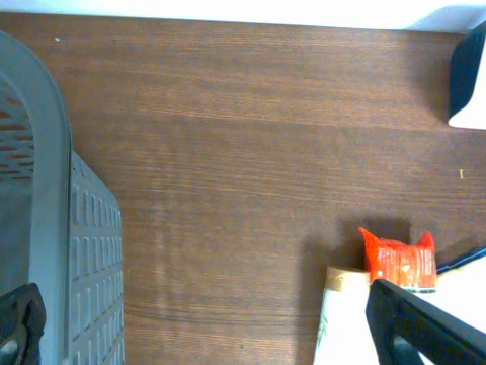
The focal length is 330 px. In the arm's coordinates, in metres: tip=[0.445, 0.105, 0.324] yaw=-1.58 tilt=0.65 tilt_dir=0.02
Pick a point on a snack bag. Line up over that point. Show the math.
Snack bag: pixel (401, 263)
Where the gripper would land: (212, 260)
Error right in the image ≈ 0.215 m
Error up in the image ≈ -0.001 m
Image right, in the arm's axes = (cos(yaw), sin(yaw)) = (cos(-1.58), sin(-1.58)) = (-0.009, -1.000)
Image up, in the arm's axes = (-sin(yaw), cos(yaw)) = (1.000, -0.009)
Move = error right · image right + error up · image up = 0.215 · (-0.009, -1.000) + (-0.001) · (1.000, -0.009) = (-0.003, -0.215) m
Goal = tip + move = (0.445, 0.105) + (-0.003, -0.215) = (0.442, -0.110) m
Distance to move = √((-0.003)² + (-0.215)²) = 0.215 m
Lined up before the move (within 0.02 m)? 0.215 ≥ 0.02, so no
